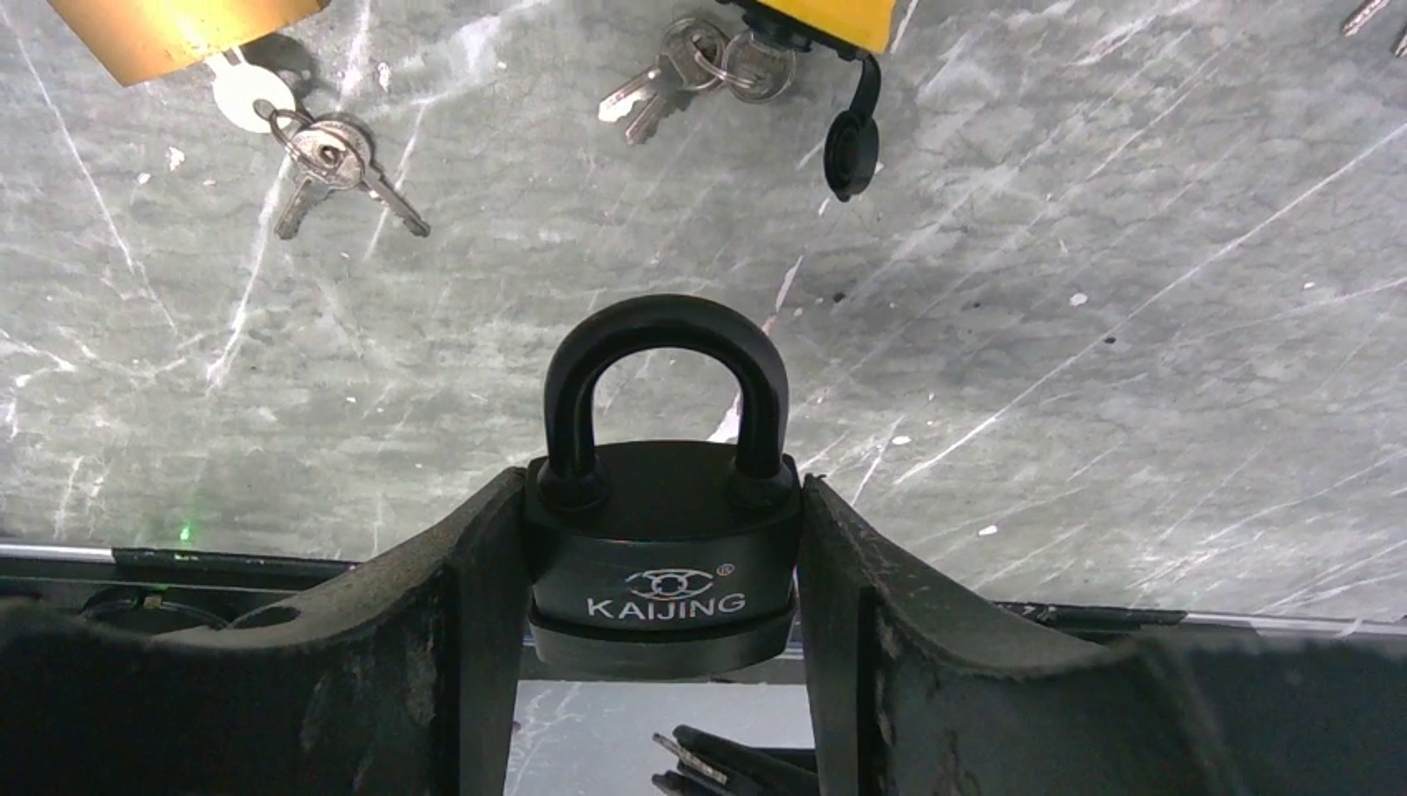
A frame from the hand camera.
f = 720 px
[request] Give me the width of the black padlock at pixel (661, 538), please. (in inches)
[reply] 2.0 in
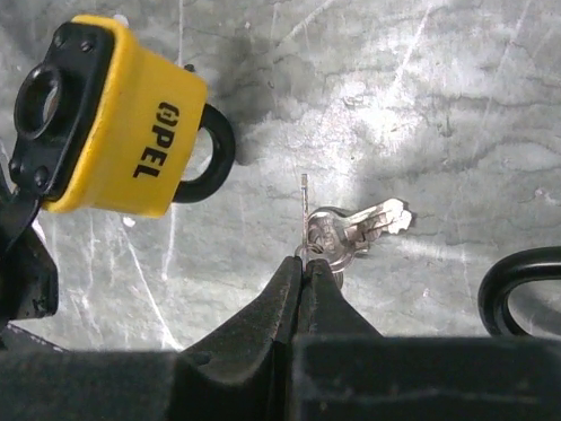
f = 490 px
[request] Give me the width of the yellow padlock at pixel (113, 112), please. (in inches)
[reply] 2.5 in
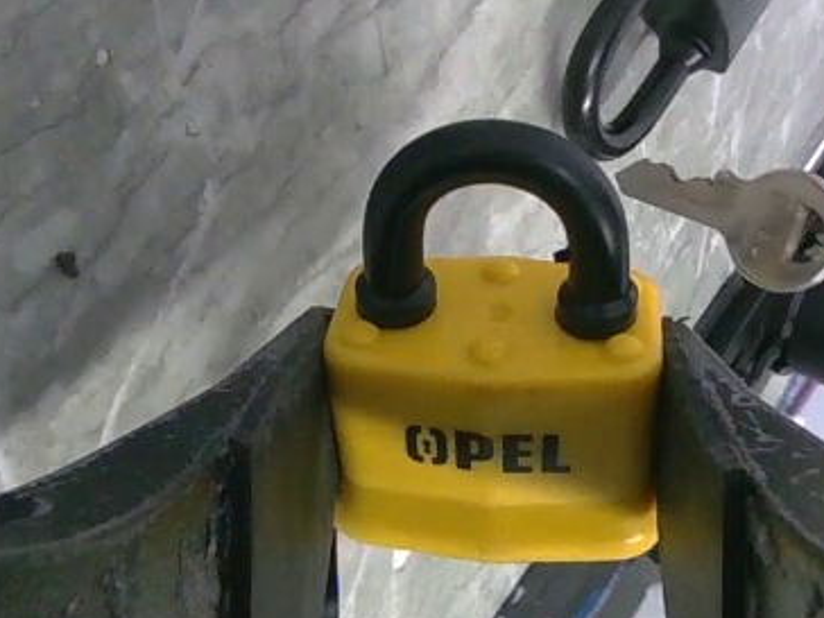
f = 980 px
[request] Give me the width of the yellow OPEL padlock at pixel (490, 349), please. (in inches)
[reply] 1.7 in
